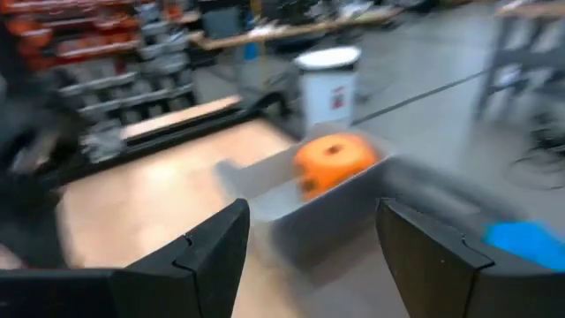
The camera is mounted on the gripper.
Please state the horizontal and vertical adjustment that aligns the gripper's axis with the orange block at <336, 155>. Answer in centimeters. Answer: right by 5.2 and down by 6.0
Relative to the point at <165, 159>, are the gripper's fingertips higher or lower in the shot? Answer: lower
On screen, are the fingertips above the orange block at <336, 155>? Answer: no
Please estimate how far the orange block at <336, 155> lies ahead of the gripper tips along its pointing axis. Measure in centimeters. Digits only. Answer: 22.7
